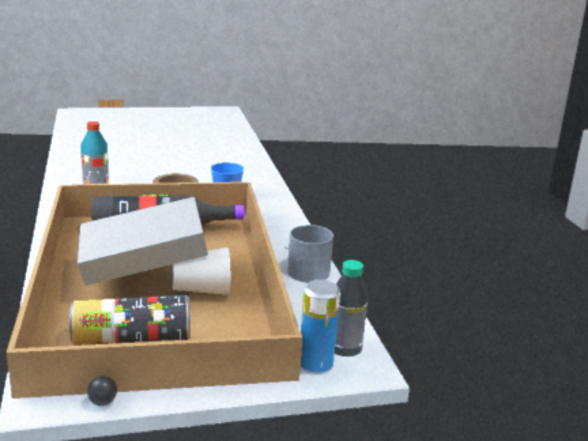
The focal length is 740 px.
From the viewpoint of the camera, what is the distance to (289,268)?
1368 mm

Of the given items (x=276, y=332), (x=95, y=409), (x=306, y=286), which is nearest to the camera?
(x=95, y=409)

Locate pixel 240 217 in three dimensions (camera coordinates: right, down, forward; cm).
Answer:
(-11.1, -0.7, 151.0)

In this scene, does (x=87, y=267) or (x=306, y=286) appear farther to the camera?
(x=87, y=267)

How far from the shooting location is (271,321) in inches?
48.03

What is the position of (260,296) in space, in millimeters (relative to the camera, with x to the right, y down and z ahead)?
(-59, 132, 1294)

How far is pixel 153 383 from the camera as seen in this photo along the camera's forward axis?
104.2 centimetres

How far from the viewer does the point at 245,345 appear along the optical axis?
1043 millimetres

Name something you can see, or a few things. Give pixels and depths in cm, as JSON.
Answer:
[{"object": "bottle", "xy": [351, 311], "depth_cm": 111.3}, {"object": "box", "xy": [140, 241], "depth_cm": 122.7}, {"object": "can", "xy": [319, 325], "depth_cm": 106.5}]

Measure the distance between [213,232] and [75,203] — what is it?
29.5cm

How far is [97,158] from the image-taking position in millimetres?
1618

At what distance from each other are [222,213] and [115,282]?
0.286 meters

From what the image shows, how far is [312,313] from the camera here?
1.060m

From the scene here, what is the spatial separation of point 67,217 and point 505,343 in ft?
6.125

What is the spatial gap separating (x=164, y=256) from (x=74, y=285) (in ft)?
0.616

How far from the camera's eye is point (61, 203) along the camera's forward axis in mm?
1504

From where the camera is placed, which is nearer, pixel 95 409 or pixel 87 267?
pixel 95 409

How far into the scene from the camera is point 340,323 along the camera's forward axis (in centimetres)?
112.5
